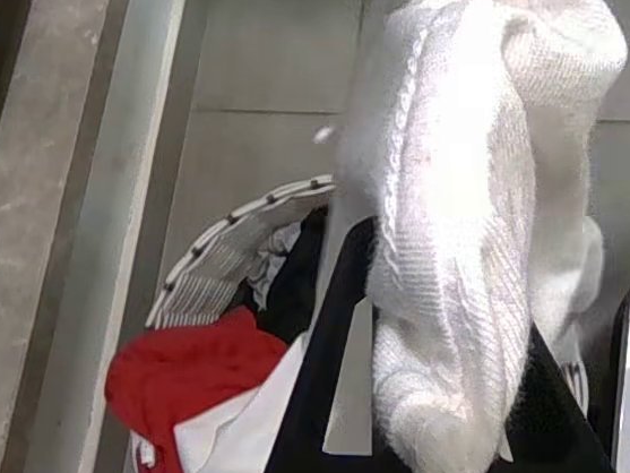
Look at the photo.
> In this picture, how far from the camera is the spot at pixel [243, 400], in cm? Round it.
Its depth is about 55 centimetres.
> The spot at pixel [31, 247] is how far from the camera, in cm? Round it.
About 74 centimetres.
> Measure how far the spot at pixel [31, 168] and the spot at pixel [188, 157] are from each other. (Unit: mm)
Looks like 308 millimetres.
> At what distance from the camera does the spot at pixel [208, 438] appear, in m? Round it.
I'd say 0.52 metres.
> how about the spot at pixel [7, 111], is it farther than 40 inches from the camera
Nope.
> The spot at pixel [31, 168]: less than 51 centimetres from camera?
Nope.
